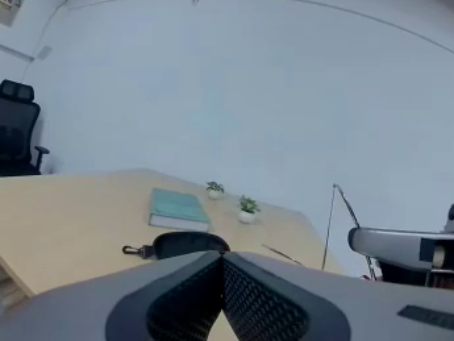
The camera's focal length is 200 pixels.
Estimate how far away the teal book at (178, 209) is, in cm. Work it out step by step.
Physical size ≈ 16.1 cm
Edge pixels: (151, 207), (204, 212)
Apparent size = sqrt((204 - 151)^2 + (212 - 207)^2) = 53 px
Depth = focal length * physical size / apparent size = 200 * 16.1 / 53 = 60.8 cm
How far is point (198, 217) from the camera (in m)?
0.552
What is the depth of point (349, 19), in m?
1.073
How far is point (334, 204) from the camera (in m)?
1.074
